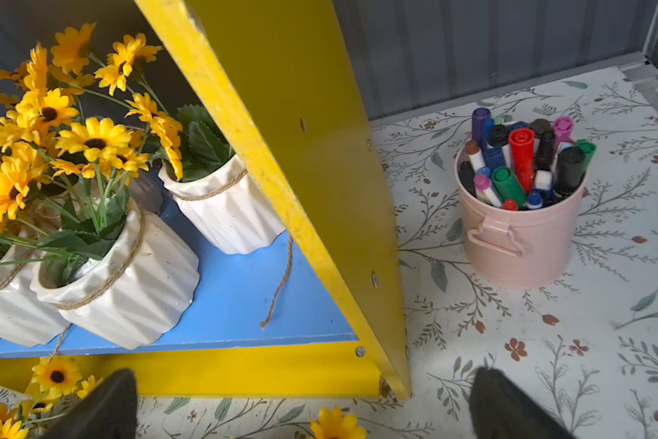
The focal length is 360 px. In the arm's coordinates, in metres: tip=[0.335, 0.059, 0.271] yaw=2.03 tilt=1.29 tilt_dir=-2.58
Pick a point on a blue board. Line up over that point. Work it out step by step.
Blue board: at (246, 310)
Where the gripper would land: below the picture
Error right in the picture ≈ -0.097 m
Error up in the picture ≈ 0.101 m
Picture right, in the arm's axes = (cos(yaw), sin(yaw)) = (cos(2.03), sin(2.03)) = (-0.443, 0.896)
Picture up, in the arm's axes = (-sin(yaw), cos(yaw)) = (-0.896, -0.443)
Move = error right * picture right + error up * picture up = -0.097 * (-0.443, 0.896) + 0.101 * (-0.896, -0.443) = (-0.048, -0.132) m
New position = tip + move = (0.335, 0.059) + (-0.048, -0.132) = (0.287, -0.073) m
Length of the move = sqrt((-0.048)^2 + (-0.132)^2) = 0.140 m
Lined up before moving (within 0.02 m)? 0.140 >= 0.02, so no
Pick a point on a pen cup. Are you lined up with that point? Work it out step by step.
Pen cup: at (521, 233)
Where the gripper would land: below the picture
Error right in the picture ≈ 0.113 m
Error up in the picture ≈ 0.148 m
Picture right, in the arm's axes = (cos(yaw), sin(yaw)) = (cos(2.03), sin(2.03)) = (-0.443, 0.896)
Picture up, in the arm's axes = (-sin(yaw), cos(yaw)) = (-0.896, -0.443)
Move = error right * picture right + error up * picture up = 0.113 * (-0.443, 0.896) + 0.148 * (-0.896, -0.443) = (-0.183, 0.036) m
New position = tip + move = (0.335, 0.059) + (-0.183, 0.036) = (0.152, 0.095) m
Length of the move = sqrt((-0.183)^2 + 0.036^2) = 0.187 m
Lined up (within 0.02 m)? 0.187 >= 0.02, so no
